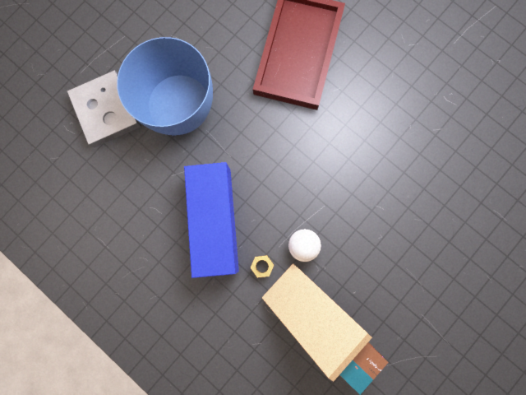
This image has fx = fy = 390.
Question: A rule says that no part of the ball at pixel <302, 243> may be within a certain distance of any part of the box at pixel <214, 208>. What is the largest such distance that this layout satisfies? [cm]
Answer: 6.6 cm

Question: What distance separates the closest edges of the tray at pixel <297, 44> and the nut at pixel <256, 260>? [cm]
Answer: 20.4 cm

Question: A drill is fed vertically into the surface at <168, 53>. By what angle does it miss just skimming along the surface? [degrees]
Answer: 7°

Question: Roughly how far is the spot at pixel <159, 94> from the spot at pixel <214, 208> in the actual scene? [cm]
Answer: 18.9 cm

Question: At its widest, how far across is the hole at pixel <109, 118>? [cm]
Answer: 1.9 cm

